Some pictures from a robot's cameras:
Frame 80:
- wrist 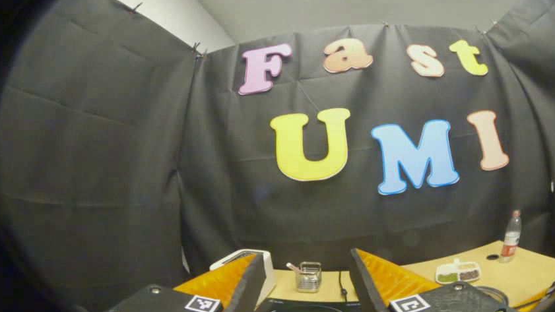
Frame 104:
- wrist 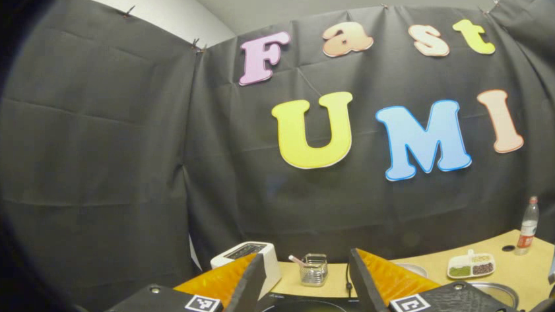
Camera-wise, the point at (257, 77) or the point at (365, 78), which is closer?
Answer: the point at (365, 78)
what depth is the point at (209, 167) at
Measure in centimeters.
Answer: 98.2 cm
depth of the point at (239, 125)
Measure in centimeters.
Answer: 95.4 cm
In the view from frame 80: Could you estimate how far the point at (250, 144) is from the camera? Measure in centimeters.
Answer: 93.8 cm
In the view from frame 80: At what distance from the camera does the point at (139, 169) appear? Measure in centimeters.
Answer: 81.0 cm
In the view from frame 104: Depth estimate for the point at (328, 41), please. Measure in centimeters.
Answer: 87.1 cm
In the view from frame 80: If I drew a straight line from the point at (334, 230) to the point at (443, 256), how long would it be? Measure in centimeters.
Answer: 51.2 cm
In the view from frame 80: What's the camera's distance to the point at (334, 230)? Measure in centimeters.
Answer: 76.8 cm
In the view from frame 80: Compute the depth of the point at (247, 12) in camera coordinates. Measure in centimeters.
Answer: 185.4 cm
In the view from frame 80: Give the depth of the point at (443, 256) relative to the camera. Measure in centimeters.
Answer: 57.8 cm
